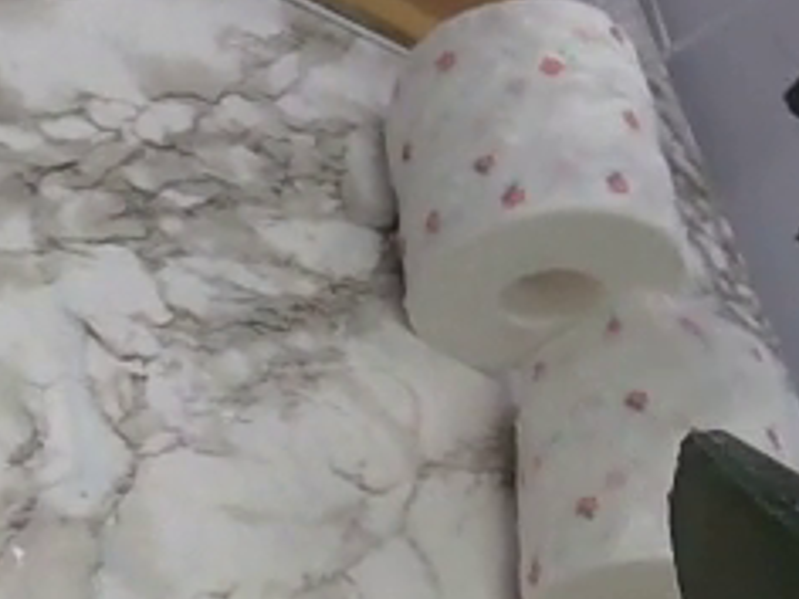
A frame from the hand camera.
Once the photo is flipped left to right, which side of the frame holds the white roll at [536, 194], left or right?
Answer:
left
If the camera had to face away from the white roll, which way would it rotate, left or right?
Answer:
left
